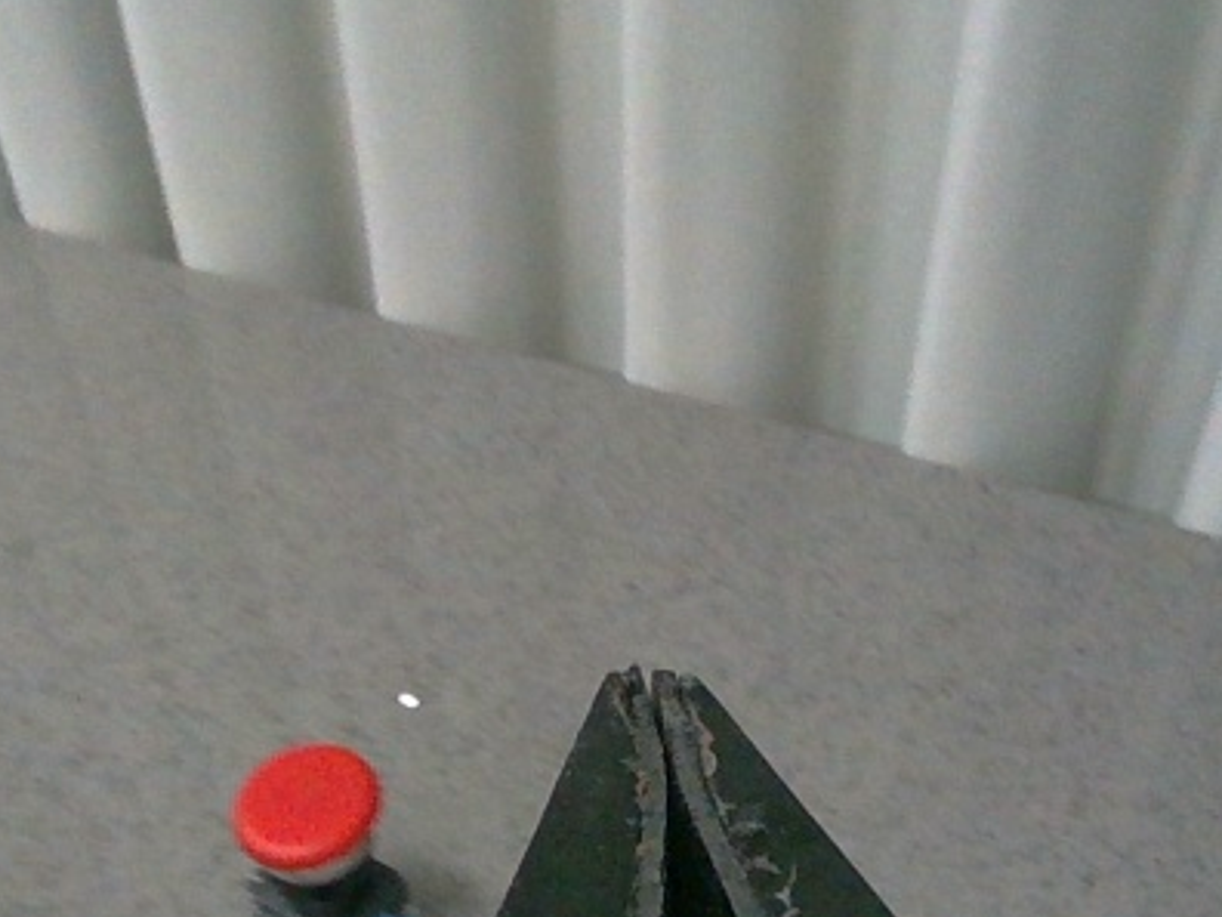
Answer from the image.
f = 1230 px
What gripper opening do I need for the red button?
Around 3.7 centimeters across.
